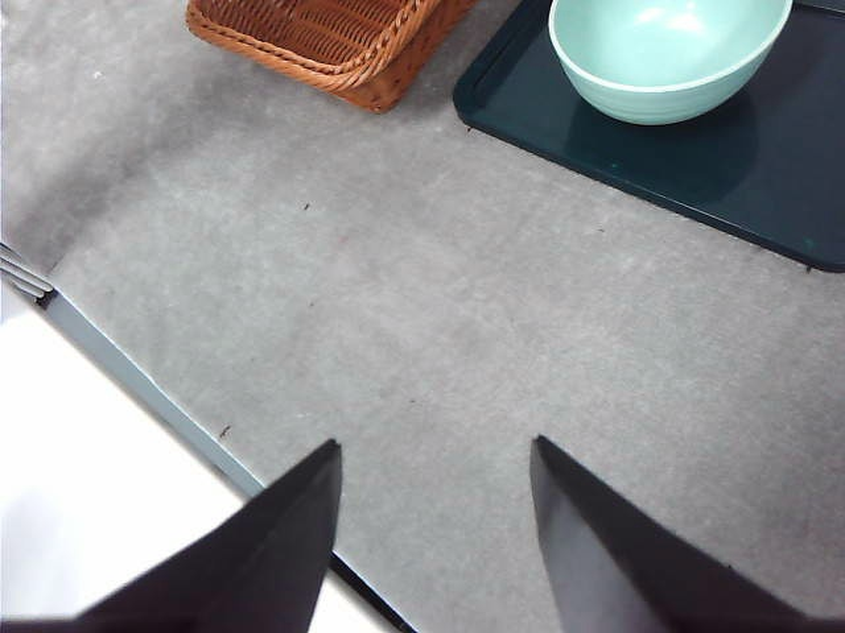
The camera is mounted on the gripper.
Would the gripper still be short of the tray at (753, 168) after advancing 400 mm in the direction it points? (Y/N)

N

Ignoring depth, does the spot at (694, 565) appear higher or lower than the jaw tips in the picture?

lower

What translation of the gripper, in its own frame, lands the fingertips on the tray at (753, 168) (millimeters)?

right 173 mm, up 29 mm, forward 226 mm

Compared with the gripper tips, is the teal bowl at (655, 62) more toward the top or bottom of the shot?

top

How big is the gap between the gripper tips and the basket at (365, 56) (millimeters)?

304 mm

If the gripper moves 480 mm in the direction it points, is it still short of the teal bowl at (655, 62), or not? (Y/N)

N

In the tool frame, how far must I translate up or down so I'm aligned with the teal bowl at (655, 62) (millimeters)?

up 84 mm

